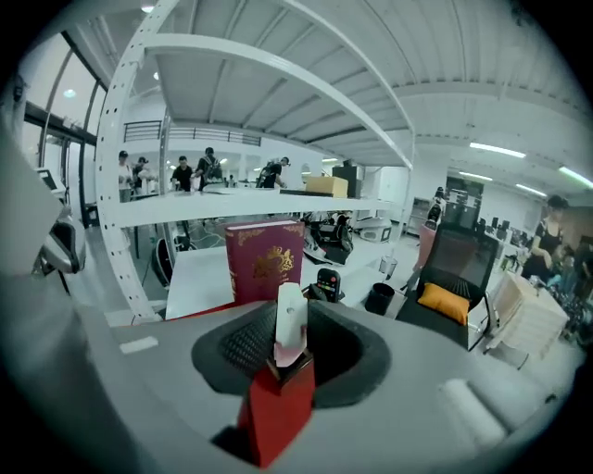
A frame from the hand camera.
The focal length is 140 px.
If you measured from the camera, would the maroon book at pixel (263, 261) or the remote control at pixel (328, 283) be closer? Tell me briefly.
Going with the remote control.
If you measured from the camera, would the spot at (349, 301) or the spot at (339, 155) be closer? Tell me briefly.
Going with the spot at (349, 301).
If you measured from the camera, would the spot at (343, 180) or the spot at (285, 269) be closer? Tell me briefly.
Going with the spot at (285, 269).
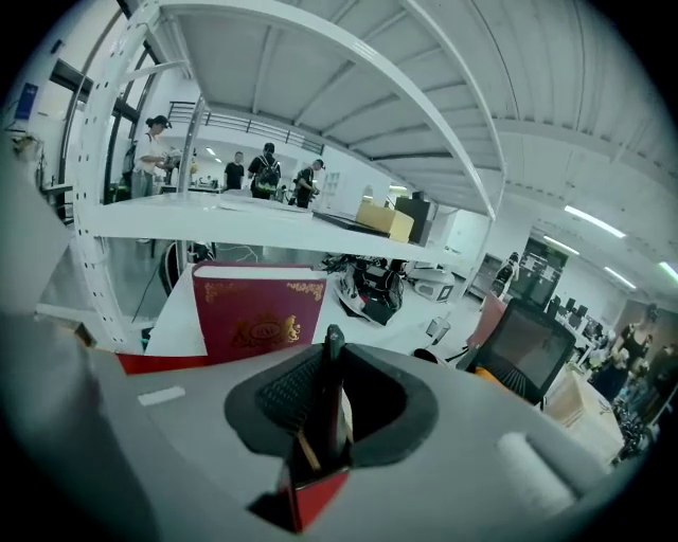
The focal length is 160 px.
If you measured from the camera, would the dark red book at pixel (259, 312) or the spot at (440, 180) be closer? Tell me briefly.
Going with the dark red book at pixel (259, 312).
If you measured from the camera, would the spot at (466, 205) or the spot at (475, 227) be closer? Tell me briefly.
Going with the spot at (466, 205).
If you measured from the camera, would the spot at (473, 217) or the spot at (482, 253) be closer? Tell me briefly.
Going with the spot at (482, 253).
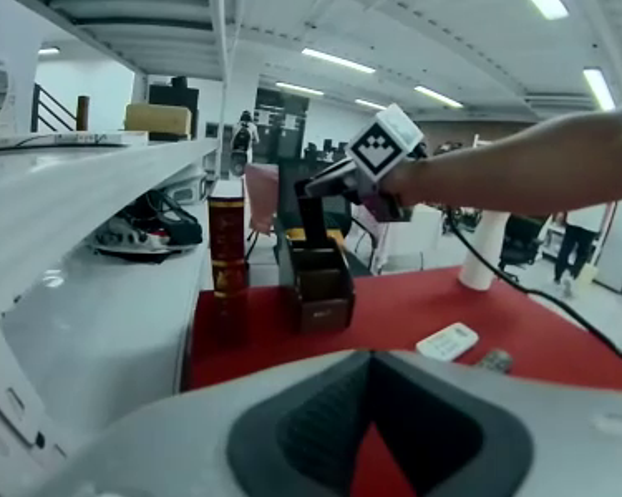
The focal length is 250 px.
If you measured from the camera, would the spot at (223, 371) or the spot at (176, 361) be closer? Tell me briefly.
Going with the spot at (223, 371).
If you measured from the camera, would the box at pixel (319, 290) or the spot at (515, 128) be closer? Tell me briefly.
Going with the box at pixel (319, 290).
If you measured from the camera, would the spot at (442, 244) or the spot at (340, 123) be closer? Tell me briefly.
Going with the spot at (442, 244).
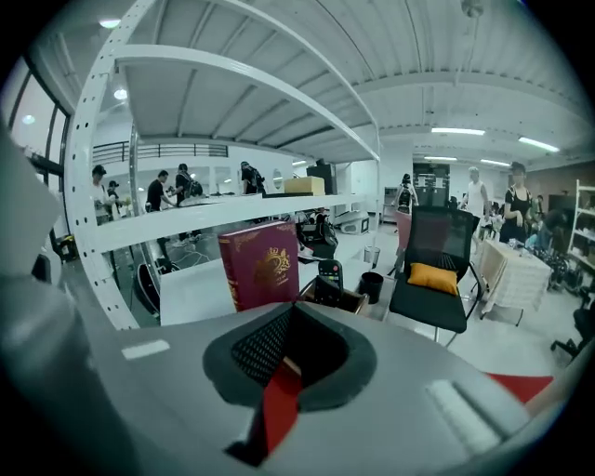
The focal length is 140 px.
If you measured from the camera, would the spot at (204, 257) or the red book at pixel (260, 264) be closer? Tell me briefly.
Going with the red book at pixel (260, 264).
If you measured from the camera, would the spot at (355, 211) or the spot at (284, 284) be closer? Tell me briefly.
Going with the spot at (284, 284).
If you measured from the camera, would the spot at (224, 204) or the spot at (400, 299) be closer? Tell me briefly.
Going with the spot at (224, 204).
